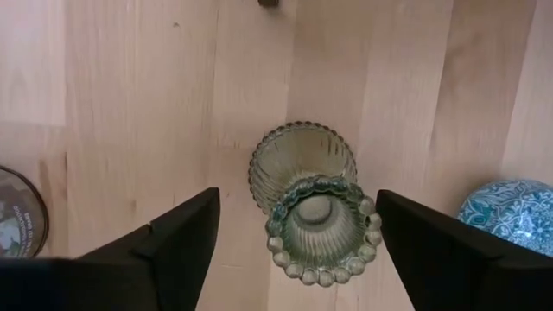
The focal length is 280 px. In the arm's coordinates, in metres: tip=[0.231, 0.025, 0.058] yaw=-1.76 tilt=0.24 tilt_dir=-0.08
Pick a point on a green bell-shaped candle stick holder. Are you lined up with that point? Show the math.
Green bell-shaped candle stick holder: at (314, 203)
Where the gripper would land: (302, 203)
Offset right in the image ≈ 0.004 m
Offset up in the image ≈ 0.002 m
Image right, in the arm's axes = (cos(yaw), sin(yaw)) = (cos(-1.76), sin(-1.76)) = (-0.188, -0.982)
Image up, in the arm's axes = (-sin(yaw), cos(yaw)) = (0.982, -0.188)
Move = offset right * image right + offset up * image up = 0.004 * (-0.188, -0.982) + 0.002 * (0.982, -0.188) = (0.001, -0.004) m
Goal = tip + move = (0.231, 0.025) + (0.001, -0.004) = (0.232, 0.021) m
Distance to move = sqrt(0.001^2 + (-0.004)^2) = 0.004 m
Lined up (within 0.02 m)? 0.004 < 0.02, so yes
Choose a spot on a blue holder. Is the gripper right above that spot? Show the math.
Blue holder: at (510, 211)
Where the gripper would land: (302, 203)
Offset right in the image ≈ 0.110 m
Offset up in the image ≈ -0.015 m
Image right, in the arm's axes = (cos(yaw), sin(yaw)) = (cos(-1.76), sin(-1.76)) = (-0.188, -0.982)
Image up, in the arm's axes = (-sin(yaw), cos(yaw)) = (0.982, -0.188)
Move = offset right * image right + offset up * image up = 0.110 * (-0.188, -0.982) + (-0.015) * (0.982, -0.188) = (-0.035, -0.105) m
Goal = tip + move = (0.231, 0.025) + (-0.035, -0.105) = (0.196, -0.080) m
Distance to move = sqrt((-0.035)^2 + (-0.105)^2) = 0.111 m
Lined up (within 0.02 m)? 0.111 >= 0.02, so no
